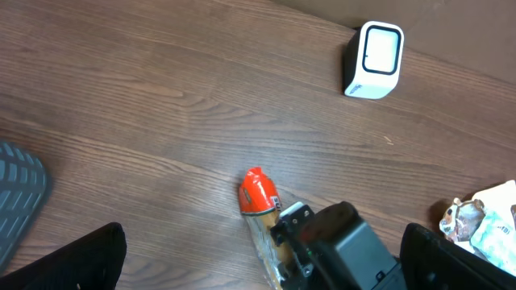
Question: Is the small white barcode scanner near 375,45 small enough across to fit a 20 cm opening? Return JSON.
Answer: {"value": true}

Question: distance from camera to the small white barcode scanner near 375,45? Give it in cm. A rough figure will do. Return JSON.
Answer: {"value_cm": 47}

